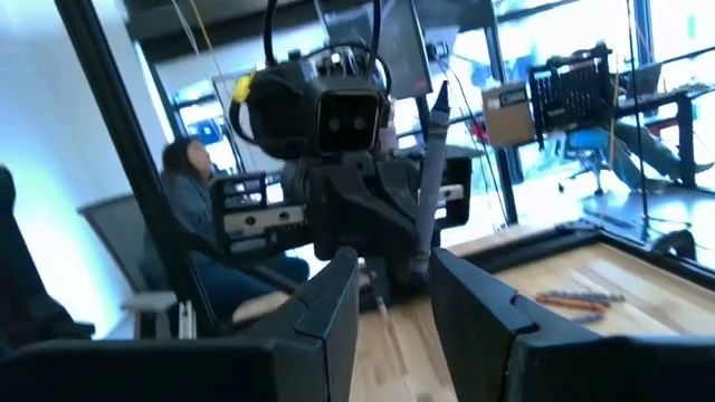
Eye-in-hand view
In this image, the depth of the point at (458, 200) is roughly 280 mm.
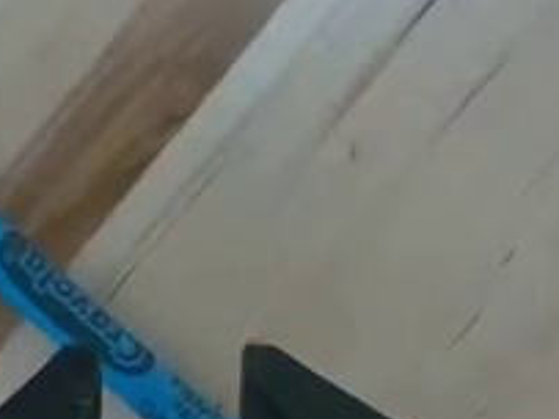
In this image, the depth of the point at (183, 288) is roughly 138 mm.
